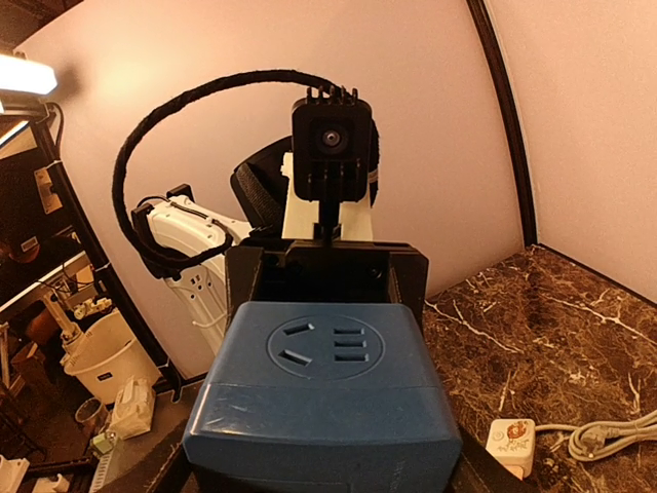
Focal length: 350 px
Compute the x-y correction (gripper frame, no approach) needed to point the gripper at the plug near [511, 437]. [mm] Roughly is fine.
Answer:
right 224 millimetres, then down 254 millimetres
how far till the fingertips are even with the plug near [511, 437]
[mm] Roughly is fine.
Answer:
139 millimetres
